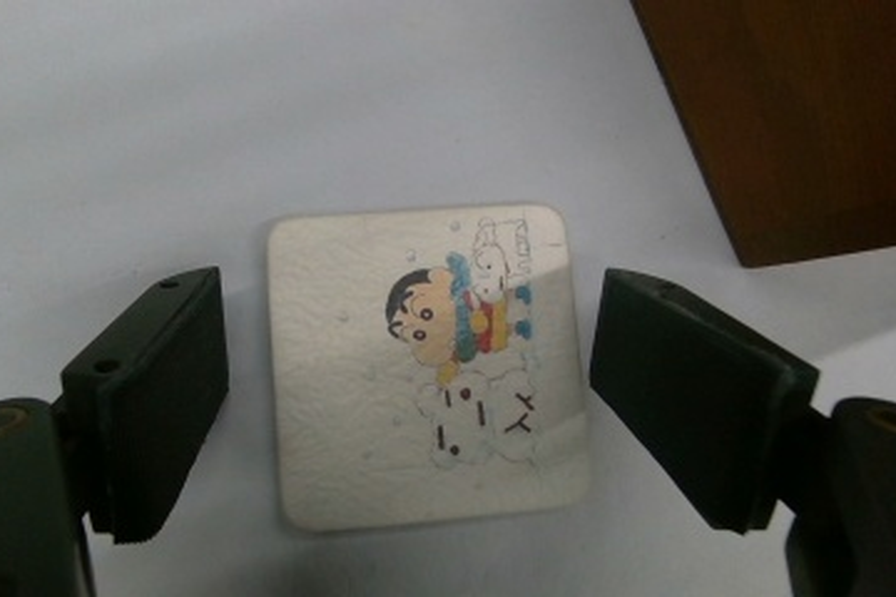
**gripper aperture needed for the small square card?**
57 millimeters

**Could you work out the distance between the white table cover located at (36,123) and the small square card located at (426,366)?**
89 millimeters

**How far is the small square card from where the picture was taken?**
101 millimeters

